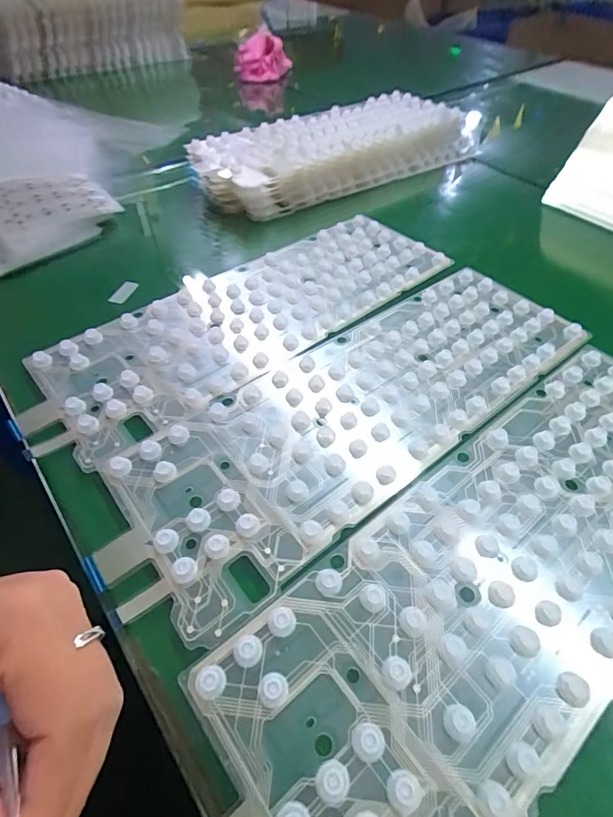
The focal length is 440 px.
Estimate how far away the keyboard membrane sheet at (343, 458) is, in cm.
28.3
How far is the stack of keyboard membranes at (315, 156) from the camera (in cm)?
51.2
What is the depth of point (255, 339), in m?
0.34
